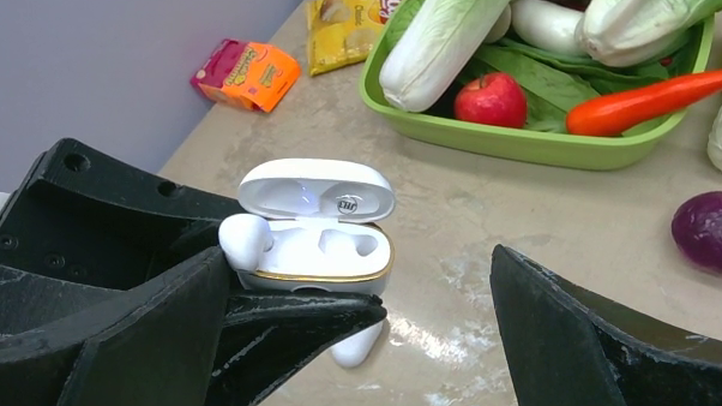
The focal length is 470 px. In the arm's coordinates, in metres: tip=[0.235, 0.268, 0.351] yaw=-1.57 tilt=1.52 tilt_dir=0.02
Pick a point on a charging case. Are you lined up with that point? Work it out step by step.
Charging case: pixel (322, 206)
Going straight down, the gripper lands at: (366, 267)
Error right in the picture ≈ -0.013 m
Error up in the picture ≈ 0.021 m
Picture right, in the arm's axes = (cos(yaw), sin(yaw)) = (cos(-1.57), sin(-1.57)) = (0.001, -1.000)
Picture up, in the arm's axes = (-sin(yaw), cos(yaw)) = (1.000, 0.001)
Move = error right * picture right + error up * picture up = -0.013 * (0.001, -1.000) + 0.021 * (1.000, 0.001) = (0.021, 0.013) m
Target = tip + move = (0.235, 0.268) + (0.021, 0.013) = (0.256, 0.281) m
Distance to move = sqrt(0.021^2 + 0.013^2) = 0.025 m
Lined up (within 0.02 m)? 0.025 >= 0.02, so no
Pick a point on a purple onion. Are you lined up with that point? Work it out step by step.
Purple onion: pixel (705, 224)
Going straight down, the gripper lands at: (366, 267)
Error right in the picture ≈ 0.206 m
Error up in the picture ≈ 0.144 m
Picture right, in the arm's axes = (cos(yaw), sin(yaw)) = (cos(-1.57), sin(-1.57)) = (0.001, -1.000)
Picture up, in the arm's axes = (-sin(yaw), cos(yaw)) = (1.000, 0.001)
Move = error right * picture right + error up * picture up = 0.206 * (0.001, -1.000) + 0.144 * (1.000, 0.001) = (0.144, -0.206) m
Target = tip + move = (0.235, 0.268) + (0.144, -0.206) = (0.379, 0.062) m
Distance to move = sqrt(0.144^2 + (-0.206)^2) = 0.251 m
Lined up (within 0.02 m)? 0.251 >= 0.02, so no
